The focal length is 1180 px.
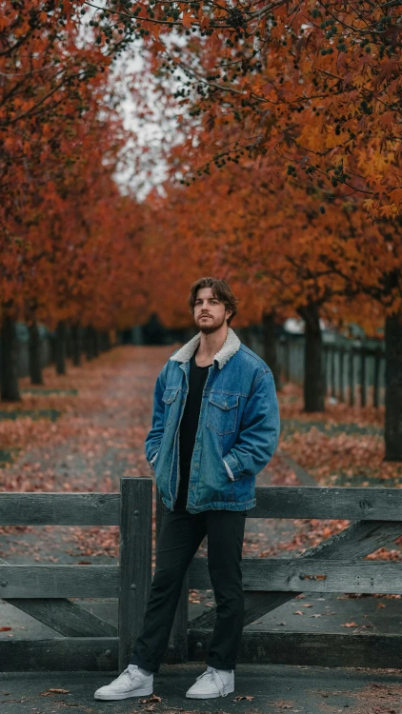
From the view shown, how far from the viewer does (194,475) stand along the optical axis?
18.6 ft

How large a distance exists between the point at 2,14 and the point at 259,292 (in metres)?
10.7

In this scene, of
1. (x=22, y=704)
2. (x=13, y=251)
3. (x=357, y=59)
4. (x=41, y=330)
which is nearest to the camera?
(x=22, y=704)

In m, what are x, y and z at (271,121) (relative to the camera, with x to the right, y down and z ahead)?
(0.48, -1.61, 8.04)

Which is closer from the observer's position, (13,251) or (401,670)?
(401,670)

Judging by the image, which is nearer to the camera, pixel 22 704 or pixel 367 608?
pixel 22 704

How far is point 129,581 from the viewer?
6.10 metres

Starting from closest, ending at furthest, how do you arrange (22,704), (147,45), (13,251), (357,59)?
(22,704) → (357,59) → (147,45) → (13,251)

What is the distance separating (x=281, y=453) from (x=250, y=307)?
8.90m

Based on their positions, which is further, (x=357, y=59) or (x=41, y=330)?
(x=41, y=330)

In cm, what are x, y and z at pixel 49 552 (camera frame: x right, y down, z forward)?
(-130, 168, 1008)

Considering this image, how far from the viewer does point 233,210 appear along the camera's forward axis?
56.3ft

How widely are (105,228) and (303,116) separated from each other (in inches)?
762

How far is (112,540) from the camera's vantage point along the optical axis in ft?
35.5

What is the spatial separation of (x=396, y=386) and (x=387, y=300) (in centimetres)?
172

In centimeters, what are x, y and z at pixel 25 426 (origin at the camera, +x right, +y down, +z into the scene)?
(-323, 128, 2156)

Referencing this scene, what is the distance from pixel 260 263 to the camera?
747 inches

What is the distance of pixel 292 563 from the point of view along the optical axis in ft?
20.0

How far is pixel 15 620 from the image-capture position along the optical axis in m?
7.72

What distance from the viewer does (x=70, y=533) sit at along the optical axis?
11.3m

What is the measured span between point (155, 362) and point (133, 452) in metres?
51.4

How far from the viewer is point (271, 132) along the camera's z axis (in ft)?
26.2

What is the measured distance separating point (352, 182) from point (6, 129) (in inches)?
148
